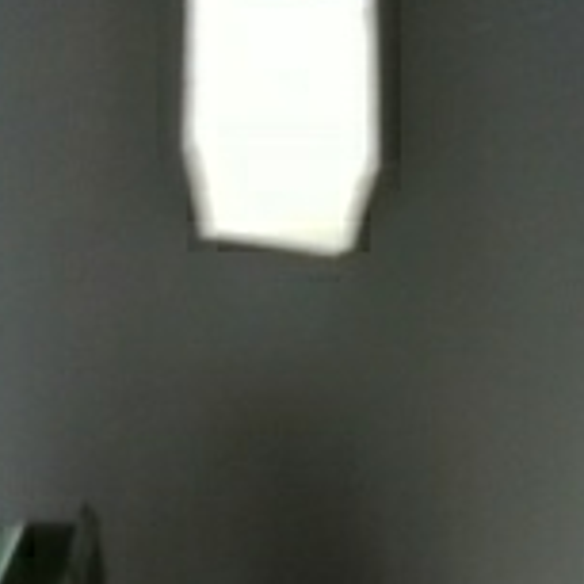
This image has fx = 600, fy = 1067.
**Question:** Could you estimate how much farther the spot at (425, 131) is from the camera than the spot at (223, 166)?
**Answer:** Around 3.2cm, I think.

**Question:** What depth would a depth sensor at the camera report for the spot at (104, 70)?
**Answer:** 13.9cm or so.

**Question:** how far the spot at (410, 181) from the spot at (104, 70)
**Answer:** roughly 7.2cm

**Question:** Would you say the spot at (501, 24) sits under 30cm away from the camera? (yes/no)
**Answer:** Yes

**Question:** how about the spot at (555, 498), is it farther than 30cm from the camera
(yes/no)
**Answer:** No

